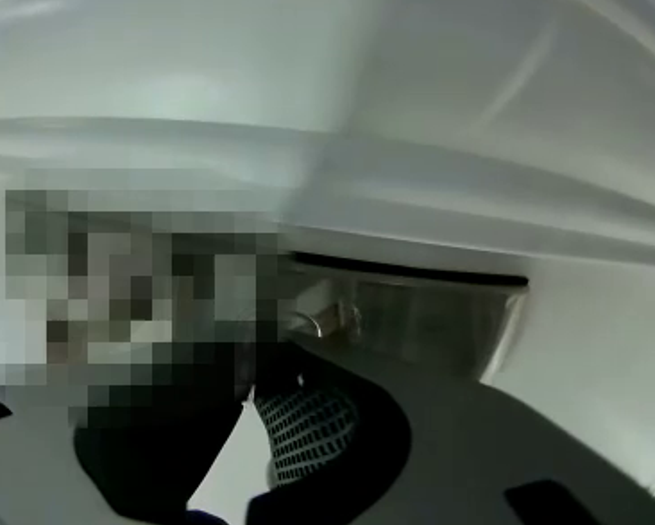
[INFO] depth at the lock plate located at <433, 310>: 139 mm
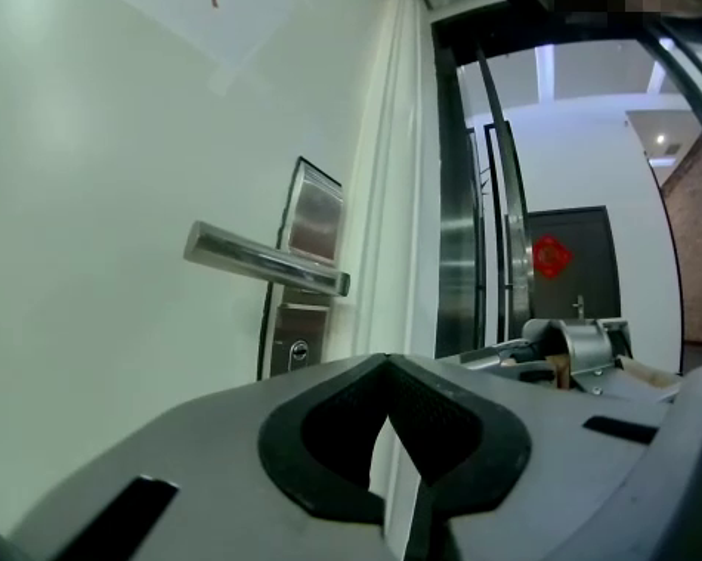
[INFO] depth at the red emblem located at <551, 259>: 2474 mm
